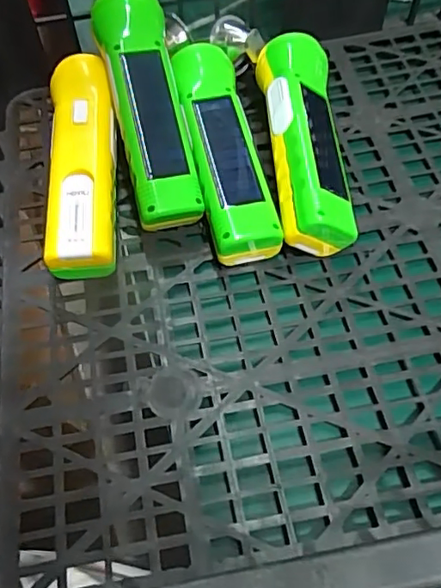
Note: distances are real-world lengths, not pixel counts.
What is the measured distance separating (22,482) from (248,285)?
0.17m

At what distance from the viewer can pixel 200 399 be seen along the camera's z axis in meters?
0.31

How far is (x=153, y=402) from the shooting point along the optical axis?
312mm

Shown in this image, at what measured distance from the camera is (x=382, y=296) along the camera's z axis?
0.35 meters

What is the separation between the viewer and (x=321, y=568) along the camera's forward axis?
15.8 cm

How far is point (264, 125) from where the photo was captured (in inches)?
16.53

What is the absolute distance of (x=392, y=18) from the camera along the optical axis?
47.9 cm

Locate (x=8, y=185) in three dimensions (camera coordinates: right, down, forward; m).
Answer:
(-0.156, -0.080, 0.391)

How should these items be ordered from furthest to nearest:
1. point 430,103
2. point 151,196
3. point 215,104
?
1. point 430,103
2. point 215,104
3. point 151,196

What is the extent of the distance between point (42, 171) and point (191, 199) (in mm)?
127

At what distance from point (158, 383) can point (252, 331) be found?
0.07 m

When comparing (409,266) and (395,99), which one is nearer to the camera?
(409,266)

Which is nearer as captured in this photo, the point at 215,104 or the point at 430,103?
the point at 215,104

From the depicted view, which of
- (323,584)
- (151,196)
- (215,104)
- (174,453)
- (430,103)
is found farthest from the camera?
(430,103)

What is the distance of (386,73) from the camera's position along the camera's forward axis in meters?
0.44

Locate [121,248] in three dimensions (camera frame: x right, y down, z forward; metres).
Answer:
(-0.067, -0.031, 0.367)

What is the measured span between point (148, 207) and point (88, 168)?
48mm

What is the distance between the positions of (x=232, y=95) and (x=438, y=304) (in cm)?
19.5

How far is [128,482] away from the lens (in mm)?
291

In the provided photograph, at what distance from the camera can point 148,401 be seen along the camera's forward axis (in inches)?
12.31

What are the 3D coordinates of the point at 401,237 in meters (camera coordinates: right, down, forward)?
(0.118, -0.039, 0.370)

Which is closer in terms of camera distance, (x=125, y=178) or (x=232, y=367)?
(x=232, y=367)

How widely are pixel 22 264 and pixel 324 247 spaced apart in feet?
0.64
